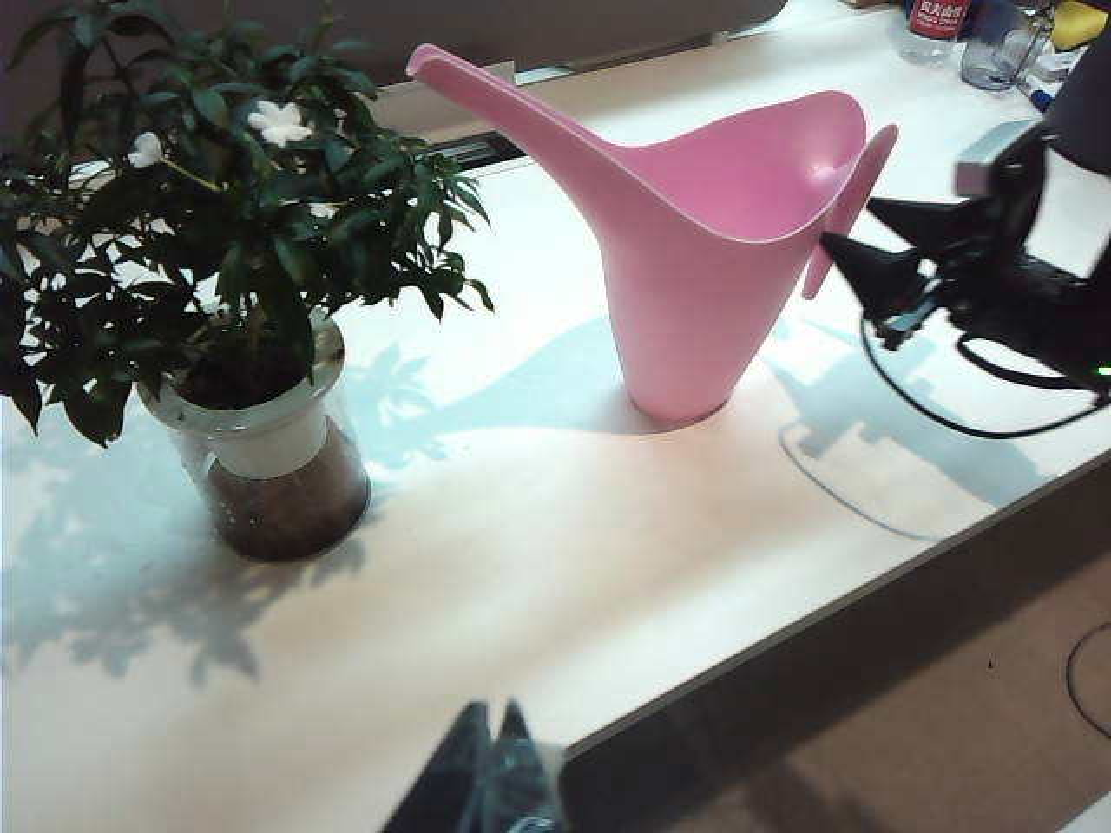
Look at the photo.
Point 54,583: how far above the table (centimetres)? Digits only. 0.0
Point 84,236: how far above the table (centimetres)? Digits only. 25.7
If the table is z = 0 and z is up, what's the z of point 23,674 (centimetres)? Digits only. 0.0
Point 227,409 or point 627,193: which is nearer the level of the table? point 227,409
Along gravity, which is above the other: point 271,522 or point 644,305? point 644,305
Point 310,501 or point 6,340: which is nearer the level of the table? point 310,501
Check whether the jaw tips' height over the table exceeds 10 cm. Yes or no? Yes
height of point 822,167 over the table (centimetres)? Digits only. 18.8
